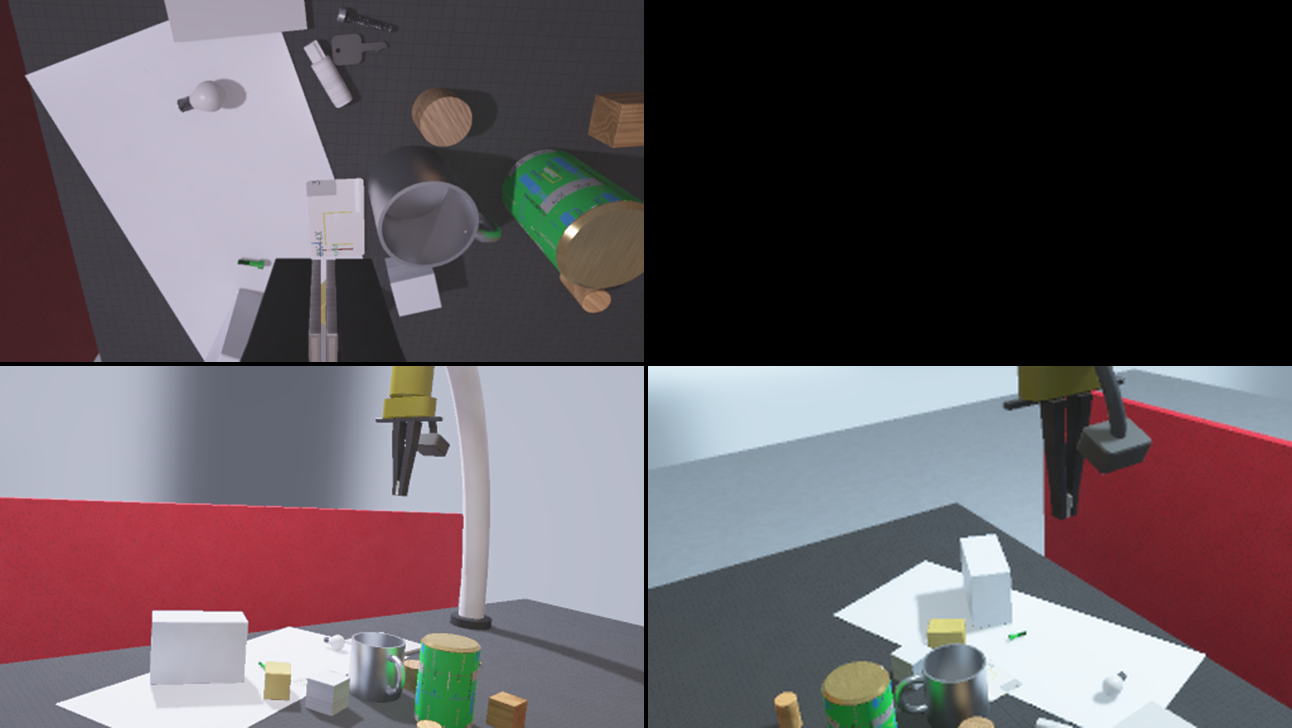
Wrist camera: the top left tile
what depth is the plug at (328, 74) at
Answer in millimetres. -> 337 millimetres.
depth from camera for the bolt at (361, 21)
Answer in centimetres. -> 32.6 centimetres.
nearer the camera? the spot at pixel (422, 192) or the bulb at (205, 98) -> The bulb at (205, 98).
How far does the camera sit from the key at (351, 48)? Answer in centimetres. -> 33.8 centimetres.
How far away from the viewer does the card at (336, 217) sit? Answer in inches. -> 16.0 inches.
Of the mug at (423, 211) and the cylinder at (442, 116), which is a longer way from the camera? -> The mug.
